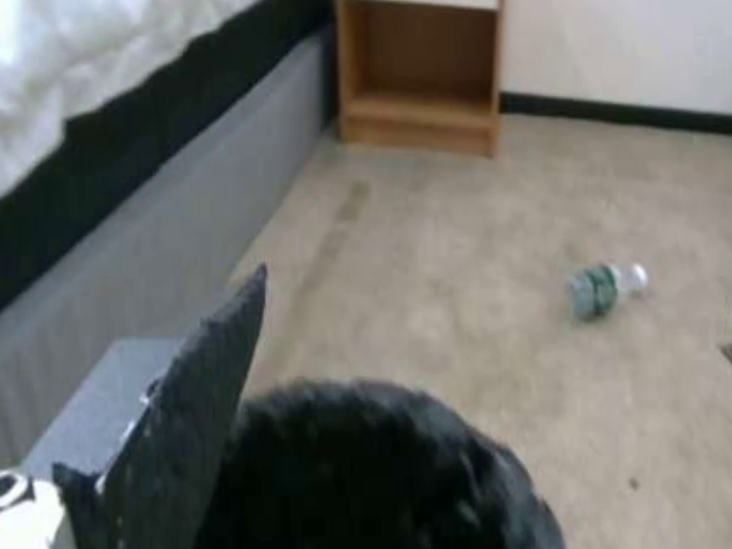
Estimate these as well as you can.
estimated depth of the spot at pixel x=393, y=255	46.0 in
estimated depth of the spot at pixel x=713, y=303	40.4 in
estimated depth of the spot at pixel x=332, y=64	65.6 in
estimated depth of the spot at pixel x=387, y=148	61.9 in
